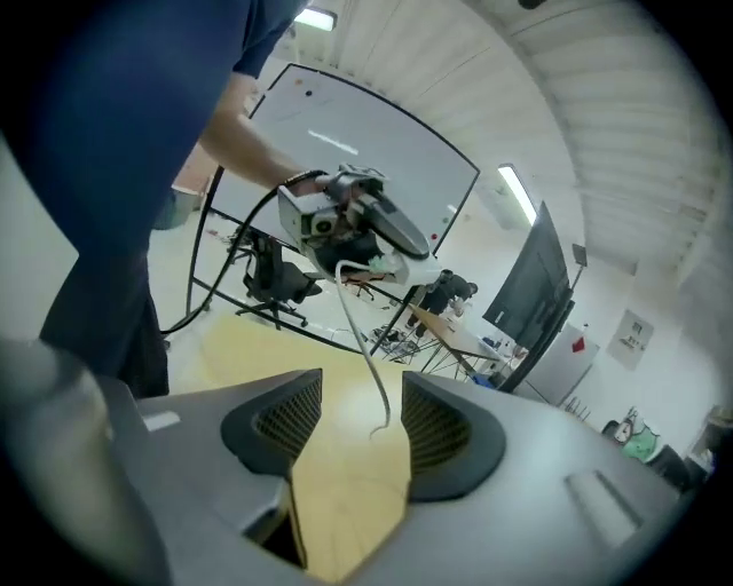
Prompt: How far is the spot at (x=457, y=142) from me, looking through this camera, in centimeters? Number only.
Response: 182.4

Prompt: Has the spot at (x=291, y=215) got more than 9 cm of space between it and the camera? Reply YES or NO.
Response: YES

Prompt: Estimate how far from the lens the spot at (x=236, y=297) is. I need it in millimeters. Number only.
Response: 1488

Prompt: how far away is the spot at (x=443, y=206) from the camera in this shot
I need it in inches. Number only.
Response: 32.4

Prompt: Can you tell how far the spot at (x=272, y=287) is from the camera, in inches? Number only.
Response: 43.8

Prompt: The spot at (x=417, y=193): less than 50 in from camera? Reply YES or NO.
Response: YES

